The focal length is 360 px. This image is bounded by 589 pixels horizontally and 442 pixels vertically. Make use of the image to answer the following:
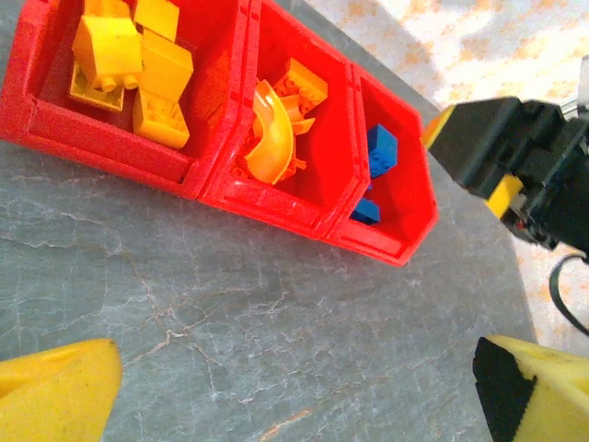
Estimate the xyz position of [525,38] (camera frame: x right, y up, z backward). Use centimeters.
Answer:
(38.9, 30.3, -59.1)

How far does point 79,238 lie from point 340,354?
23.9cm

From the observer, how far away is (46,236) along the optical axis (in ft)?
0.71

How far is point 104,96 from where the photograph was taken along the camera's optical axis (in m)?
0.24

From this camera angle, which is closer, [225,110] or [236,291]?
[225,110]

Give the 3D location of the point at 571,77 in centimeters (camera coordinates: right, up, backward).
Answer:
(52.1, 26.7, -66.5)

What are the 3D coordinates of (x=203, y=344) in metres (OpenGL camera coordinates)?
(-0.062, -0.088, -0.258)

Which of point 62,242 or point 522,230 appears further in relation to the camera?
point 522,230

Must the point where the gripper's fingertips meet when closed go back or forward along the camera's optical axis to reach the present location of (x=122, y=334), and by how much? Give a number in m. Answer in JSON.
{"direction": "forward", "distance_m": 0.133}

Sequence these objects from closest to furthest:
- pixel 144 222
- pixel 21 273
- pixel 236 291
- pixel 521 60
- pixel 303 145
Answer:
pixel 21 273
pixel 144 222
pixel 236 291
pixel 303 145
pixel 521 60

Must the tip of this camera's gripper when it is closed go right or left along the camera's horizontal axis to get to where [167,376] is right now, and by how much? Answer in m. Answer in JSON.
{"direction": "left", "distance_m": 0.081}

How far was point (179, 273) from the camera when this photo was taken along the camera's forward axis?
26.3cm

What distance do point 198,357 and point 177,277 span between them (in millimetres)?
58

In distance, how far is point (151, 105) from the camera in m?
0.26

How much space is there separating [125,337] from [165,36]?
0.735ft

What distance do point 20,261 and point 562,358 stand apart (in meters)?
0.25

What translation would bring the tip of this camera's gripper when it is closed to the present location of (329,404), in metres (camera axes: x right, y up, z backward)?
(0.033, -0.123, -0.218)

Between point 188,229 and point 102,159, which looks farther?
point 188,229

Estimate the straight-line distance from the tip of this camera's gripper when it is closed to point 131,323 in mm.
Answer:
176

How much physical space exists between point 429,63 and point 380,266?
16.68 inches

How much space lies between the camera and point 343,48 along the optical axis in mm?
533

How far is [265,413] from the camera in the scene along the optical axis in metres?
0.27

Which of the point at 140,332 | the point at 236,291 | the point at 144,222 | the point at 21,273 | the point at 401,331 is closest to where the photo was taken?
the point at 21,273

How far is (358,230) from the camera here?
1.130 feet

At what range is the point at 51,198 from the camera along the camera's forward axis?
22.6cm

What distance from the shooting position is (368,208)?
14.89 inches

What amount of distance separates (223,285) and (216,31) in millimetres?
211
